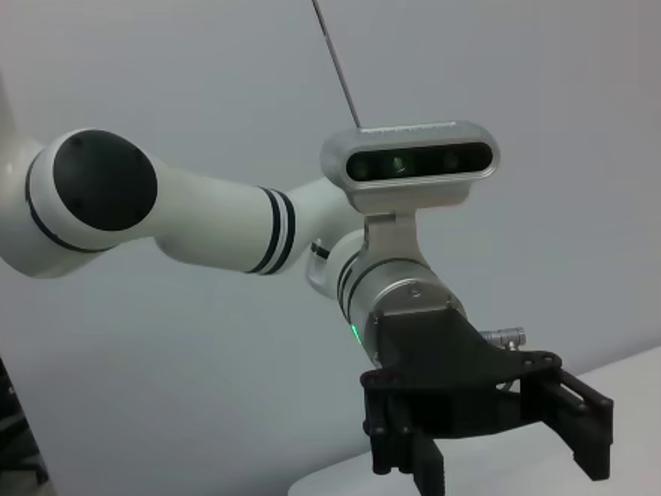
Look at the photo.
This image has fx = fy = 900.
What's the depth of the spot at pixel column 646, row 204 in this frame in m? Return JSON.
Answer: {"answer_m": 0.904}
Looking at this photo, what's the depth of the spot at pixel column 263, row 450 in m? Return JSON.
Answer: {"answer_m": 0.897}
Out of the spot at pixel column 457, row 77 and the spot at pixel column 95, row 216, which one is the farther away? Return JSON.
Answer: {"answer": "spot at pixel column 457, row 77"}
If I'm looking through this camera, how far away is the spot at pixel column 272, row 141 in m? Return JSON.
Answer: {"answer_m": 0.866}
Give me the direct distance from the spot at pixel column 263, row 450 to the spot at pixel column 646, row 204. [m] Return JSON.
Answer: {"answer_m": 0.449}
